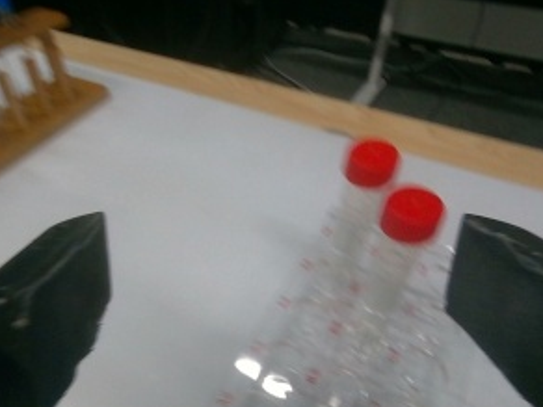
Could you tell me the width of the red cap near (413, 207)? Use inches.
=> 0.7
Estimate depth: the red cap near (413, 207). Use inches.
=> 5.5
